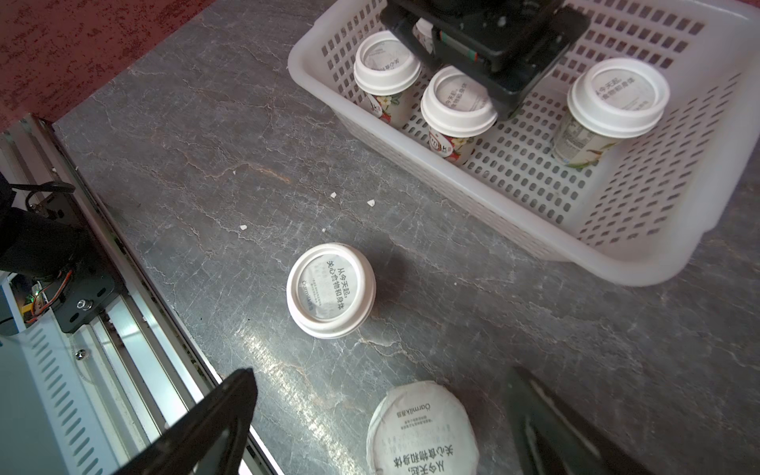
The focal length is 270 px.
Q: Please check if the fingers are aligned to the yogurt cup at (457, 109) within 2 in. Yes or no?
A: no
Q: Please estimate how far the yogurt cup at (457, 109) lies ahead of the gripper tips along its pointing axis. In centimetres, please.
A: 20.9
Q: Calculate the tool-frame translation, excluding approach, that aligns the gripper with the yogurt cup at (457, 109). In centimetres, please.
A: right: 7.5, up: 7.2
